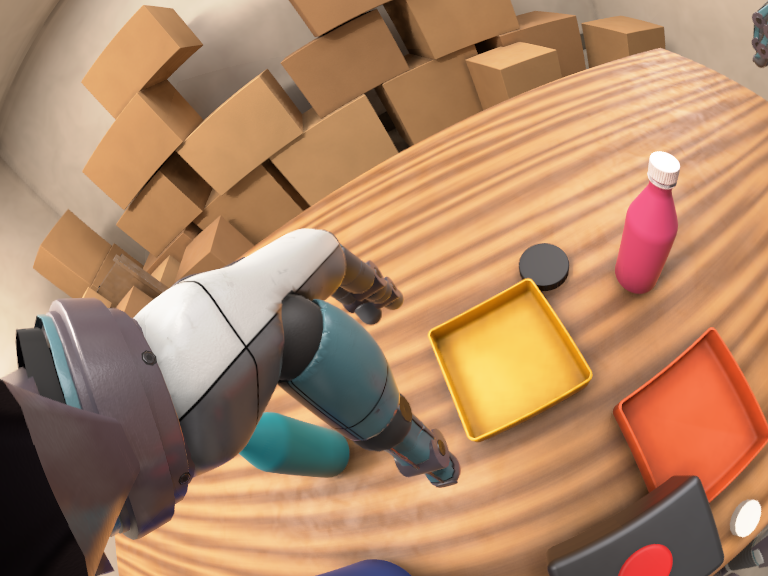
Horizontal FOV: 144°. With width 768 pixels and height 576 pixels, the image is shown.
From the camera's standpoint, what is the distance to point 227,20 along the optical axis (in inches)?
54.76

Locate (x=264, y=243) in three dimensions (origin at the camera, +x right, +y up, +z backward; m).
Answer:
(-0.303, 0.113, -0.727)

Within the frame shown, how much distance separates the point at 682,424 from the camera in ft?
0.583

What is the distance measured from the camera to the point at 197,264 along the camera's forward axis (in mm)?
1612

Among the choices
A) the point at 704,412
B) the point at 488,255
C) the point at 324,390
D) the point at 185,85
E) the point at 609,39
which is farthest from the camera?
the point at 185,85

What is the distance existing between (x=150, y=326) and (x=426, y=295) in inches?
14.85

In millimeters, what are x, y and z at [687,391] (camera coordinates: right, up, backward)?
(315, -107, -190)

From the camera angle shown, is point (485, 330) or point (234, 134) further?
point (234, 134)

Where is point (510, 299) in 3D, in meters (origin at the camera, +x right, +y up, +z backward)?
(0.153, -0.014, -0.348)

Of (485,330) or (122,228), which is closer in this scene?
(485,330)

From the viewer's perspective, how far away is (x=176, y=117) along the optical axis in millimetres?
1379

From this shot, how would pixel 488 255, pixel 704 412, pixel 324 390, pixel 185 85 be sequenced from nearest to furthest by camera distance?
pixel 324 390 < pixel 704 412 < pixel 488 255 < pixel 185 85

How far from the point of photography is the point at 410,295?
433mm

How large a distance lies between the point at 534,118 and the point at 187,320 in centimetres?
69.4

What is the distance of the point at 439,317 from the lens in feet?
1.285

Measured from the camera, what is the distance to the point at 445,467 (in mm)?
137

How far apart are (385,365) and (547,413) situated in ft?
0.820

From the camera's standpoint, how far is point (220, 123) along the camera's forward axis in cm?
140.2

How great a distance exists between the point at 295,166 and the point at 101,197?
2.186 metres

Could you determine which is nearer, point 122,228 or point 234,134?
point 234,134

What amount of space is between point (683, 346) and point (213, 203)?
2.292 metres

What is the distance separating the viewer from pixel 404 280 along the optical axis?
17.81 inches

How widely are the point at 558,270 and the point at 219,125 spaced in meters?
1.830
